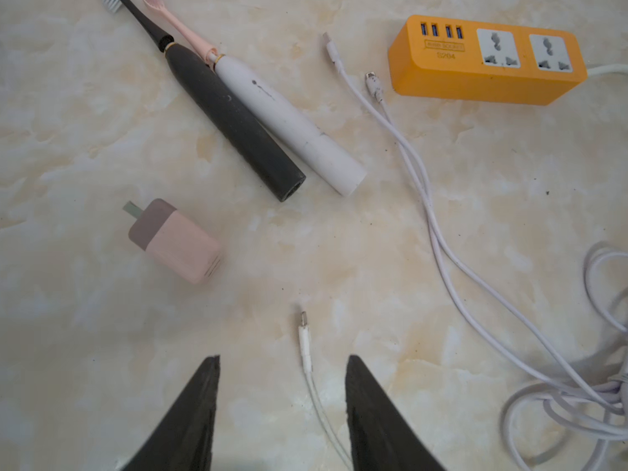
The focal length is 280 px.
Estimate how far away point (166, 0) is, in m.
0.236
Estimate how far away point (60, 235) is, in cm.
18.1
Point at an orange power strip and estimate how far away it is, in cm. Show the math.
Pixel: (452, 58)
Edges: (388, 53), (586, 69)
Apparent size = √((586 − 388)² + (69 − 53)²) = 199 px
Real size ≈ 16.5 cm
Distance = focal length × real size ÷ apparent size = 280 × 16.5 ÷ 199 = 23.2 cm
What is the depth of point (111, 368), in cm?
16.6
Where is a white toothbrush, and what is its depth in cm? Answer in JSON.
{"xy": [322, 154], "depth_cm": 19.4}
